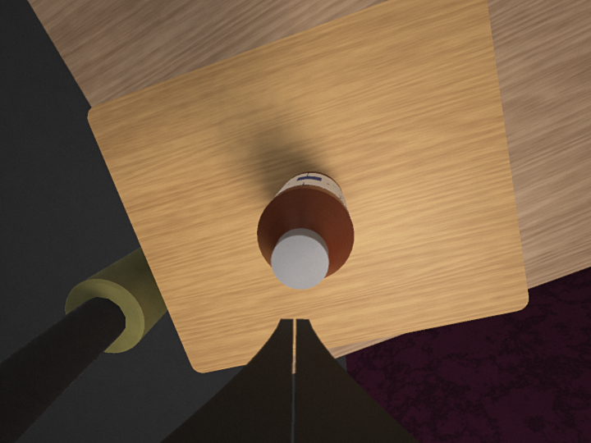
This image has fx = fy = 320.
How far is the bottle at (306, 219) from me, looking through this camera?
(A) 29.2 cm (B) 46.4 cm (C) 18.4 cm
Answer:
(C) 18.4 cm
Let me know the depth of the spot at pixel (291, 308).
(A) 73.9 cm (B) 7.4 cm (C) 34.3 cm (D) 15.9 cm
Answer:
(C) 34.3 cm
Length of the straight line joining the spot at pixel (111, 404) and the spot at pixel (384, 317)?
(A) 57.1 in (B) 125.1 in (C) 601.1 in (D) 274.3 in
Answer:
(A) 57.1 in
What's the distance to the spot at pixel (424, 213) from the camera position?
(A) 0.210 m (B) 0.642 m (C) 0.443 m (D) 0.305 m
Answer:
(D) 0.305 m
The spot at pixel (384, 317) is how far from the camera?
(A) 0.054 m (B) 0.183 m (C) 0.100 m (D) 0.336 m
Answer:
(D) 0.336 m
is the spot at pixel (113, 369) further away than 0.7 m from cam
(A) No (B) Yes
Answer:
(B) Yes
